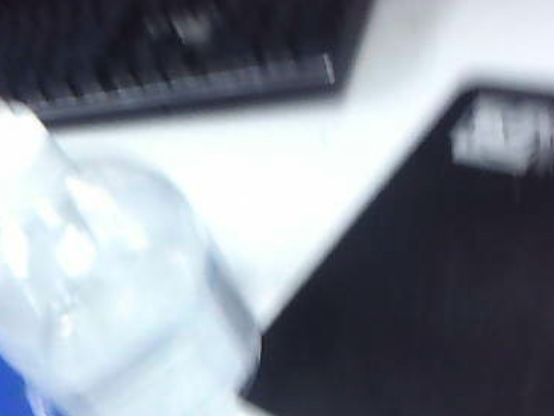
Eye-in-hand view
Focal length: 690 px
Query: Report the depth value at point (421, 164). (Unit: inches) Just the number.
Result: 12.5
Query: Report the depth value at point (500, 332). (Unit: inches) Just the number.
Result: 9.6
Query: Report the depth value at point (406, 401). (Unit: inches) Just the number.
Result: 9.3
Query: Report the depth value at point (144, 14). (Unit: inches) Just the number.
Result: 17.0
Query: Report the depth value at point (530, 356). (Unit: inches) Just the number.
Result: 9.3
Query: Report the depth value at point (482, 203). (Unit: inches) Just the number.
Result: 11.4
